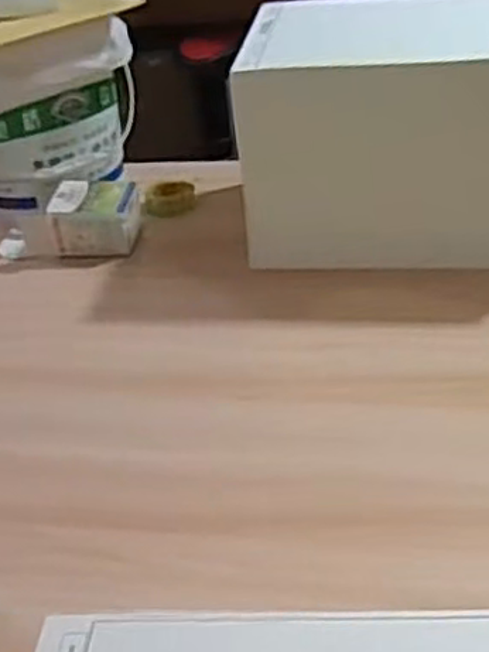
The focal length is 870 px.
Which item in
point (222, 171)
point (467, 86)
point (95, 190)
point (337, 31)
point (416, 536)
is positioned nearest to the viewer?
point (416, 536)

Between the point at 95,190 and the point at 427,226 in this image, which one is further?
the point at 95,190

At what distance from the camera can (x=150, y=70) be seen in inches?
100.99

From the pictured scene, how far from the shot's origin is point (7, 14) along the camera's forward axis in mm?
1069

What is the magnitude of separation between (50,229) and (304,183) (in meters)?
0.32

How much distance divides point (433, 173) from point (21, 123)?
19.47 inches

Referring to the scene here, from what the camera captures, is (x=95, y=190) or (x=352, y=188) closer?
(x=352, y=188)

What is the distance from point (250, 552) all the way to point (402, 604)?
0.13 m

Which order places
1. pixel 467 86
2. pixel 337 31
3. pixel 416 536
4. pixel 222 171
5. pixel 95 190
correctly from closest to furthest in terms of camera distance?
pixel 416 536 → pixel 467 86 → pixel 337 31 → pixel 95 190 → pixel 222 171

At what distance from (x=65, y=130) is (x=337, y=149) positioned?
354 mm

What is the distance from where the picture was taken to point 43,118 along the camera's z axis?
1.05 metres

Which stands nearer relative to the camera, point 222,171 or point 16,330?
point 16,330

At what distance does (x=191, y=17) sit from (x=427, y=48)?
1.72 m

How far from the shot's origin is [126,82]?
1162mm

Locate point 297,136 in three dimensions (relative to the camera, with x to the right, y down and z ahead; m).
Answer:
(0.056, -0.198, 0.915)

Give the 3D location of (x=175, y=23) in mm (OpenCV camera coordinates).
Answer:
(-195, -861, 2501)

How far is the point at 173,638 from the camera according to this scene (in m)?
0.51

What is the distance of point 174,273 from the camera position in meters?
1.01

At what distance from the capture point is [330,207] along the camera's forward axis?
945mm

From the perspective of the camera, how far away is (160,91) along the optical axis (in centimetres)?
258.0

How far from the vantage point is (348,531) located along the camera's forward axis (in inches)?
28.68

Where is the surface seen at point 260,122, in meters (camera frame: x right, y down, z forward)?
(0.017, -0.212, 0.909)

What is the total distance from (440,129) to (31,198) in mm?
511
